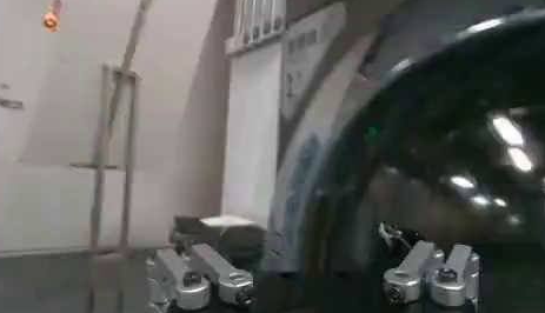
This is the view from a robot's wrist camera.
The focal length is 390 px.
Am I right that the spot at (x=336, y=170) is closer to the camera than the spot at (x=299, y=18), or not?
yes
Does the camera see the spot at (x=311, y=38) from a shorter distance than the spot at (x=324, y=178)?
no
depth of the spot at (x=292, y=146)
18.9 inches
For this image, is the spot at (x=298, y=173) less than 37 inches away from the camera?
yes
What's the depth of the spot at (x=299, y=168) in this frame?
18.1 inches
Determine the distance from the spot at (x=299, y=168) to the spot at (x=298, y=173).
0.2 inches
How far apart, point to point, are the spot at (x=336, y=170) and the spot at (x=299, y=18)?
9.0 inches
